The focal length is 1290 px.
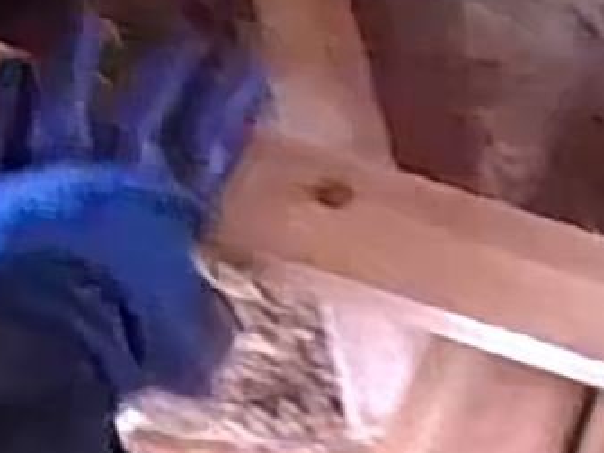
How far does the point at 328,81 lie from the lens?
56.9 centimetres

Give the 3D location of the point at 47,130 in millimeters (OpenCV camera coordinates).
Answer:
(-88, -34, 450)

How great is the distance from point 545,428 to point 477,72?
0.20m

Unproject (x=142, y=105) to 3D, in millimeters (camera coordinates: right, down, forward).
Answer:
(-56, -43, 460)

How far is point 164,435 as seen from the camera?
0.52 m

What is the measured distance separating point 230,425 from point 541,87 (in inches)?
8.77

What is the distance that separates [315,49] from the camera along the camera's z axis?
0.57m

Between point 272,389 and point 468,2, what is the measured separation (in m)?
0.22

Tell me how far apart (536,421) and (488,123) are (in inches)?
6.48

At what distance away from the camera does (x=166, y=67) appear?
475 millimetres

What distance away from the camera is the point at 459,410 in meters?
0.48

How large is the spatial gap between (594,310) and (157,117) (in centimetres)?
17.4

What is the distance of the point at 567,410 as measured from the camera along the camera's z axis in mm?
482

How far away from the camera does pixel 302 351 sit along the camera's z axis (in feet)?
1.75

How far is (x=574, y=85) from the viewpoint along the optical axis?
610mm

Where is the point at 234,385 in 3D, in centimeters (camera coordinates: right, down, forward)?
(-2.7, 6.3, 52.4)

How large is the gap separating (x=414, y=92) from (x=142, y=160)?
0.616 feet

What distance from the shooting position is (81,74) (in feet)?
1.55
